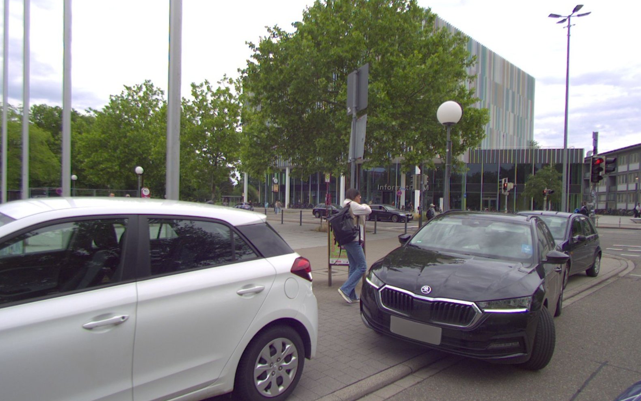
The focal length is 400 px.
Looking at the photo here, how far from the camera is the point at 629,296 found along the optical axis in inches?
300

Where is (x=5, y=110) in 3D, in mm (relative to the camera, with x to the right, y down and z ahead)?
(-16521, -4545, 20151)

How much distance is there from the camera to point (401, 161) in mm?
15533

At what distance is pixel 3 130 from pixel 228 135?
12815 mm

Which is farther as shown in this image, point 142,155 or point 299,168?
point 142,155

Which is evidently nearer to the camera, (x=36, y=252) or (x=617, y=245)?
(x=36, y=252)

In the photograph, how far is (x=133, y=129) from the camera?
36413mm

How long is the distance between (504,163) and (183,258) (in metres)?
70.6

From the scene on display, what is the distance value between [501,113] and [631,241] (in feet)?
208

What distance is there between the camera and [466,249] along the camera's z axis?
4.99m

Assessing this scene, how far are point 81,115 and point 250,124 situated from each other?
51928 millimetres

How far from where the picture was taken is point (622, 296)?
25.0ft

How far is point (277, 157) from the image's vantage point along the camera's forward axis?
20.3m

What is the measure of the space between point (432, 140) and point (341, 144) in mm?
4155

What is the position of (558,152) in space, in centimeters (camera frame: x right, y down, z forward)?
(3677, -708, 6536)

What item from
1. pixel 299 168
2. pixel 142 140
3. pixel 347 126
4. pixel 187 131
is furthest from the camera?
pixel 142 140

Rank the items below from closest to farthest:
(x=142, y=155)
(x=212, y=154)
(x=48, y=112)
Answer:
(x=212, y=154) → (x=142, y=155) → (x=48, y=112)

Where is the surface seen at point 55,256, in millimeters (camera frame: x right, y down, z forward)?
(-2190, 440, 3175)

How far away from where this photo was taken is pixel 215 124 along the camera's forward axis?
27.2m

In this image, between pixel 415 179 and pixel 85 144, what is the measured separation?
2972 cm

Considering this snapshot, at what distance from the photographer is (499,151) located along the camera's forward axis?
6721 cm

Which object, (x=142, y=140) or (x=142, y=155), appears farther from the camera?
(x=142, y=140)

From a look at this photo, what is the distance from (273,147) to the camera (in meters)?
19.1
